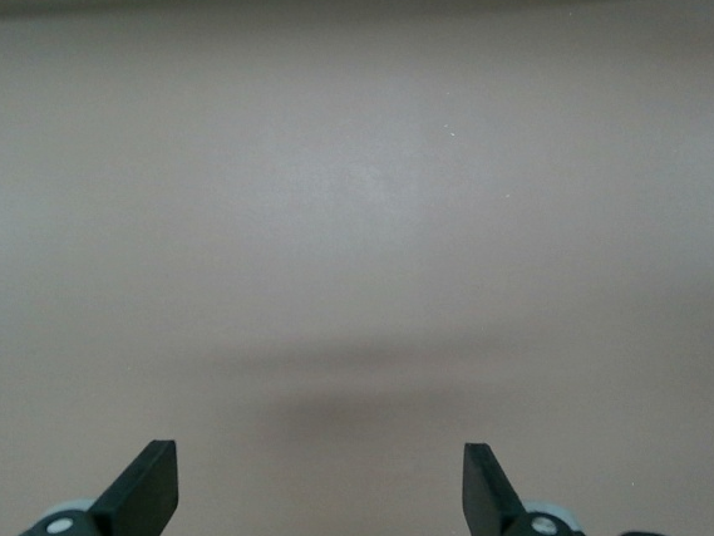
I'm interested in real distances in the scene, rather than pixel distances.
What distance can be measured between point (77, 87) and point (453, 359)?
54.8 cm

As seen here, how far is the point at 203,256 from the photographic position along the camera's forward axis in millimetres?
569

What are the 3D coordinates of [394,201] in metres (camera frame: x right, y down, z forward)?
(0.044, -0.077, 0.567)

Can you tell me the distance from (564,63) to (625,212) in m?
0.188

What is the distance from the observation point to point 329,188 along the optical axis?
0.567 m

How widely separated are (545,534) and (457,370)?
49.5 centimetres

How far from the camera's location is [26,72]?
567mm

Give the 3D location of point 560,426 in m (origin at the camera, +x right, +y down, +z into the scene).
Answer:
(0.242, 0.189, 0.579)

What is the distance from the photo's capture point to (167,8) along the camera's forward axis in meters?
0.571

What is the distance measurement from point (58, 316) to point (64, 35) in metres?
0.332

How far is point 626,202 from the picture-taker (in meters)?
0.569

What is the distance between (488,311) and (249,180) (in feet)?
1.050

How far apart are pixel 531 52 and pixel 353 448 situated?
0.511 m

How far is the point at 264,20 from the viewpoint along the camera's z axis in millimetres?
571

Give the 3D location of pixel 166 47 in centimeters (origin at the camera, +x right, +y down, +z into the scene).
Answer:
(-22.4, -26.0, 56.9)

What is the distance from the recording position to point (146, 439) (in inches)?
22.84

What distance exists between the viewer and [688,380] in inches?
22.65

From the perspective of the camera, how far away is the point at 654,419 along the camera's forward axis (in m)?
0.577
